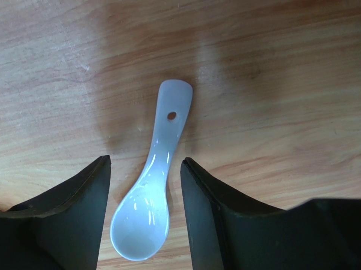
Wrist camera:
Measure the sideways offset of the spoon at pixel (151, 194) from the jaws. (in cm) Use a full sentence.
The side-to-side move that centers the gripper on the spoon at pixel (151, 194) is 0.5 cm right.
